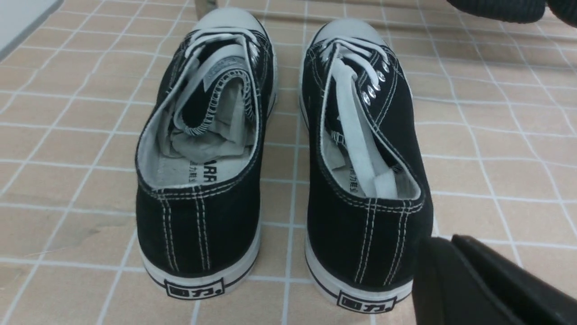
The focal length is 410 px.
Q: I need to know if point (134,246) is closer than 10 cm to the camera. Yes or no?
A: no
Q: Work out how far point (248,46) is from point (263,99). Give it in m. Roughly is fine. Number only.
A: 0.04
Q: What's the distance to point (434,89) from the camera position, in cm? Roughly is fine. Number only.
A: 39
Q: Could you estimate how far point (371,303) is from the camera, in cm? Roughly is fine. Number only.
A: 21
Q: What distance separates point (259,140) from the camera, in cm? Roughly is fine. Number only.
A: 22
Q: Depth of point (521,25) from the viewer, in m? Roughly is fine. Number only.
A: 0.50
